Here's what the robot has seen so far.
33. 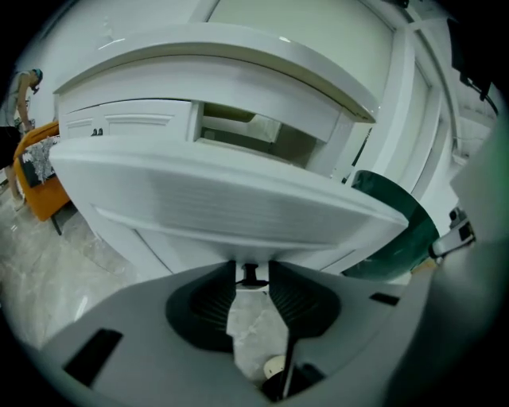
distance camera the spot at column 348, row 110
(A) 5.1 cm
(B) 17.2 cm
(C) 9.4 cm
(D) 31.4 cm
B
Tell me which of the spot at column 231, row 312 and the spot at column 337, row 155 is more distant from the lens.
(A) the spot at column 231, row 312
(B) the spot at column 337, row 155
A
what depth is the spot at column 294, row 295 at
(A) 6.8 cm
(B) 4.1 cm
A
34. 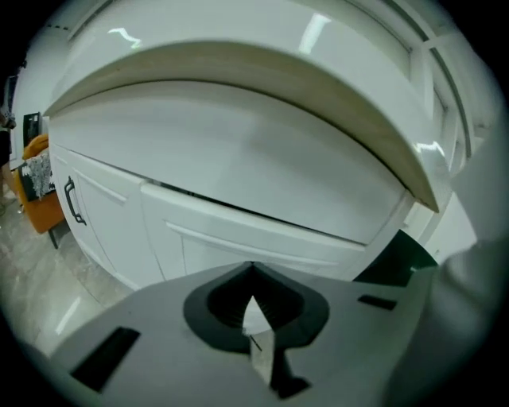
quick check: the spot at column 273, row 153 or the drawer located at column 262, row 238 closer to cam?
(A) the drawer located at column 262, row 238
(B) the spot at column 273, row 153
B
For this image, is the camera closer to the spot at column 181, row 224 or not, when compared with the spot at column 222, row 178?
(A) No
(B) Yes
A
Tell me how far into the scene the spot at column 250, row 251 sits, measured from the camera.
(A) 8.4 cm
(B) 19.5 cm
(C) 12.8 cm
C
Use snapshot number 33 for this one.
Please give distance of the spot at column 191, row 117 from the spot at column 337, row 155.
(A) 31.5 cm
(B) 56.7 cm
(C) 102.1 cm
A
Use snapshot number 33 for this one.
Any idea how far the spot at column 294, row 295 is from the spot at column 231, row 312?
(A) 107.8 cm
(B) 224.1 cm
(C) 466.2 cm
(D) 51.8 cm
D
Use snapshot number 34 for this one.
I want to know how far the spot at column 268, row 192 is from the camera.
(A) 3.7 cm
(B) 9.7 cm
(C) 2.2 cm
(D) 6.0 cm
B
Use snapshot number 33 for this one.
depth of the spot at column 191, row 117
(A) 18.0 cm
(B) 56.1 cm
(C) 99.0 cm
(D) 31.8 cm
A
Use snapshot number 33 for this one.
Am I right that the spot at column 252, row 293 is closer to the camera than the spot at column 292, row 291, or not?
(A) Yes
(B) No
B
